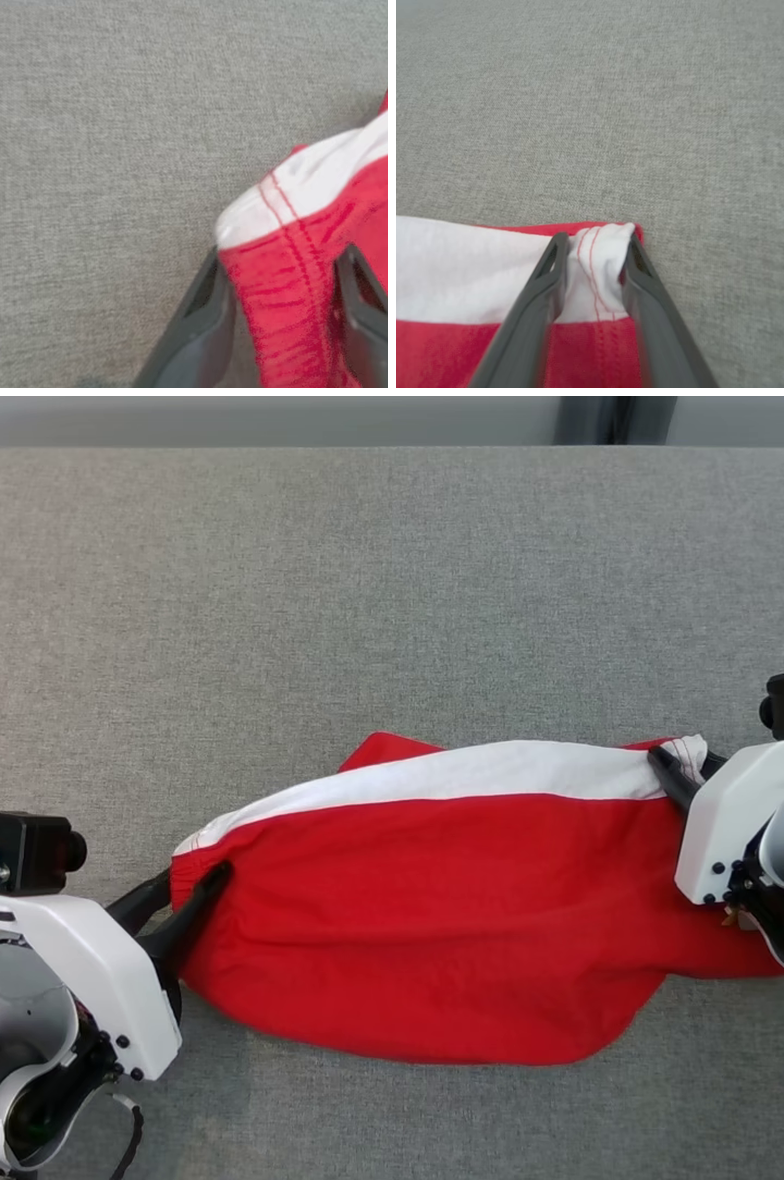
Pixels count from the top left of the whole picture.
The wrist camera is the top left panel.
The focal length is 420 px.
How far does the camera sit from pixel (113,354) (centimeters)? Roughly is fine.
roughly 13 centimeters

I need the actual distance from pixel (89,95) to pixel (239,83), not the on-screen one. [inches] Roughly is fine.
roughly 2 inches

